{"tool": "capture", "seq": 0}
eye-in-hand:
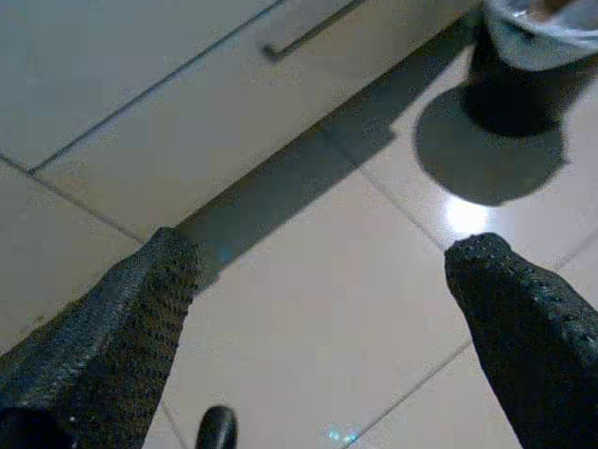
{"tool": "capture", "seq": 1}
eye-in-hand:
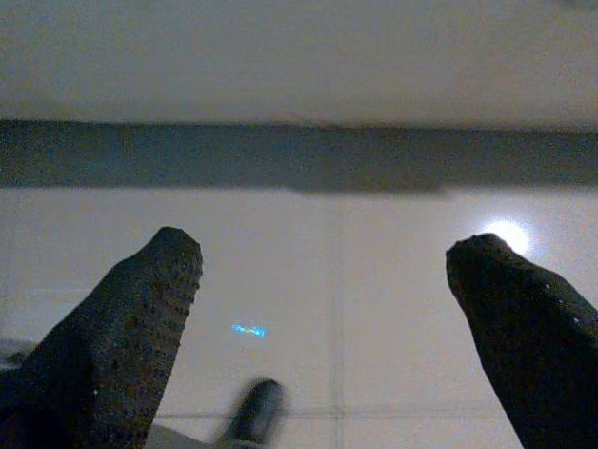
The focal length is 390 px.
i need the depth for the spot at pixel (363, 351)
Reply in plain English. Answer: The camera is separated from the spot at pixel (363, 351) by 24.2 in.
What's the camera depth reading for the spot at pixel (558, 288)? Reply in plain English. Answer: The spot at pixel (558, 288) lies at roughly 2.8 in from the camera.
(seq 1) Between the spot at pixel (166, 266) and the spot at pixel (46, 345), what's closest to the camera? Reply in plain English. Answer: The nearer to the camera, of the spot at pixel (166, 266) and the spot at pixel (46, 345), is the spot at pixel (46, 345).
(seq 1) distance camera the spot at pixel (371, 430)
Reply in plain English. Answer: Measured from the camera, the spot at pixel (371, 430) is 23.5 in away.
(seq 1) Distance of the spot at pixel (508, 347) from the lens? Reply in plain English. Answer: The camera's distance to the spot at pixel (508, 347) comes out to 3.0 in.
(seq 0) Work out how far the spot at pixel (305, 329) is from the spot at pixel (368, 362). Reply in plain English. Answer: From the spot at pixel (305, 329) to the spot at pixel (368, 362) it is 4.8 in.
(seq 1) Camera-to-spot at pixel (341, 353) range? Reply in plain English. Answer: The distance from the camera to the spot at pixel (341, 353) is 24.1 in.
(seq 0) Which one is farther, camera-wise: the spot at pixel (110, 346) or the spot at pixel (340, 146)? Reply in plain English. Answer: Depth comparison of the spot at pixel (110, 346) and the spot at pixel (340, 146): the farther is the spot at pixel (340, 146).
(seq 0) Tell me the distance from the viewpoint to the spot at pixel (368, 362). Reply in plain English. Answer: Looking through the camera, the spot at pixel (368, 362) is about 25.4 in away.
